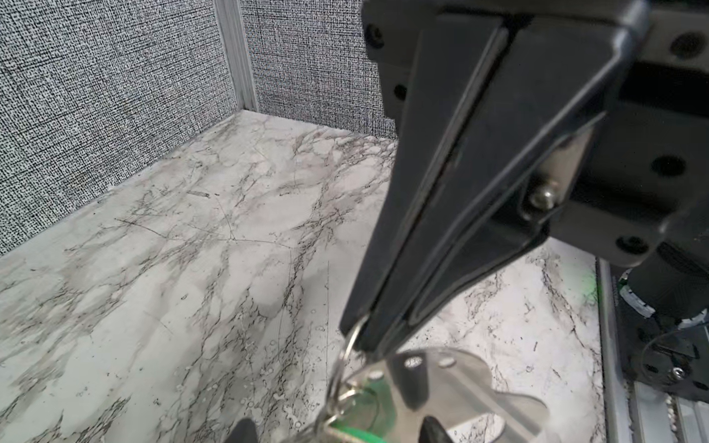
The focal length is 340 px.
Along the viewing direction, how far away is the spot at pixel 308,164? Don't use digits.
sixty centimetres
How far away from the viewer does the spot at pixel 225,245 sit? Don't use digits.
forty-four centimetres
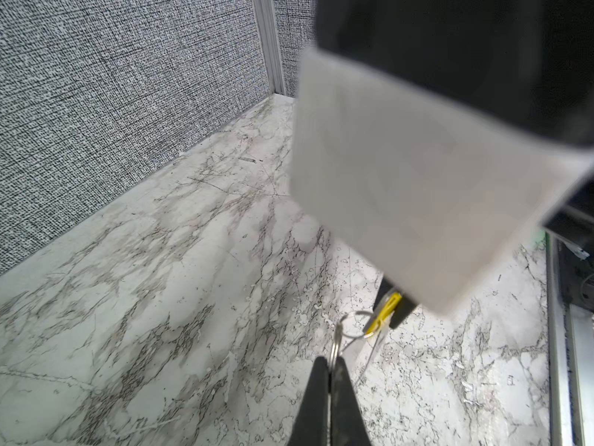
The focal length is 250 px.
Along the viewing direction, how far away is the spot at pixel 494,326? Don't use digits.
twenty-seven centimetres
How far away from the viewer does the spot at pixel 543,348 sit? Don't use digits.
twenty-five centimetres
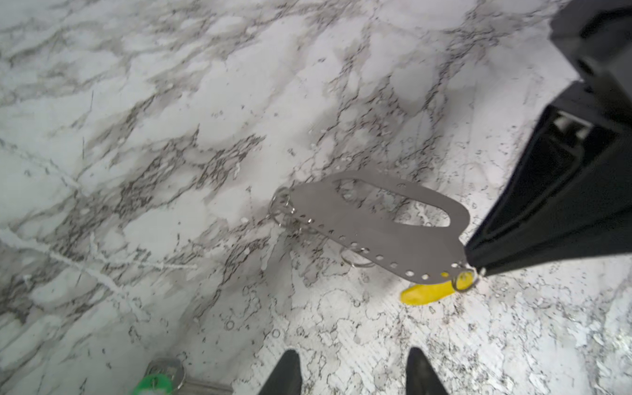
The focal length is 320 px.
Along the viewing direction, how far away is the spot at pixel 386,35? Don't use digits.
thirty-six centimetres
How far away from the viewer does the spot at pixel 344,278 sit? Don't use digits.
twenty-four centimetres
